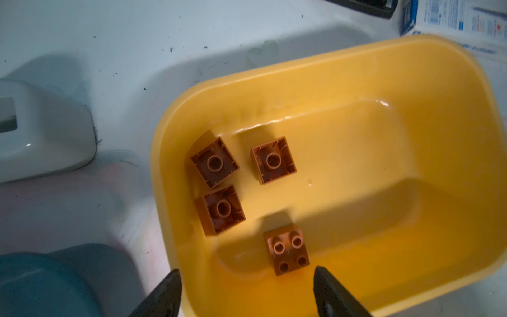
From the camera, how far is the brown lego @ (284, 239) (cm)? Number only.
15.5
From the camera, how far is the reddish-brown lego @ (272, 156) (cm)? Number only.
16.6
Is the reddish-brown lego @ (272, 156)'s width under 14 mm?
no
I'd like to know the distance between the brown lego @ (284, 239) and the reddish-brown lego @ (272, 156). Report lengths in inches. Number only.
2.7
